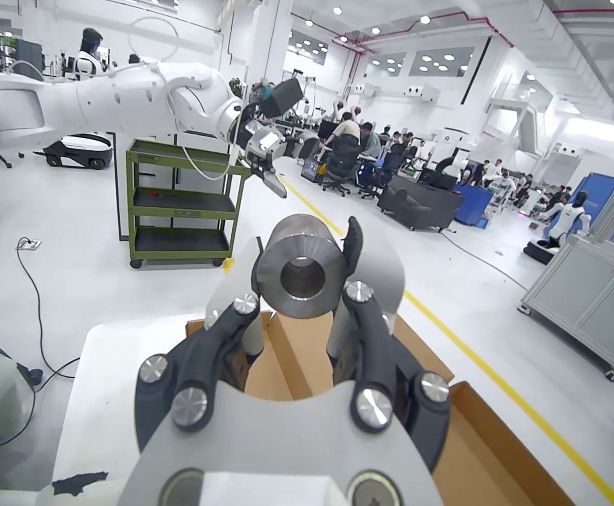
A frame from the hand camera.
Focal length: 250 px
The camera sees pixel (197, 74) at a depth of 0.36m.
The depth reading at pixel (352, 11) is 4.65m.
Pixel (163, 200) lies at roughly 1.44m from the camera.
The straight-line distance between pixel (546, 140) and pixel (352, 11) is 4.67m.
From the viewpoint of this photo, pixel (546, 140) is 4.39m away.
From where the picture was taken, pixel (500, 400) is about 1.36m away.
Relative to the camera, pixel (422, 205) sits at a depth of 3.02m.
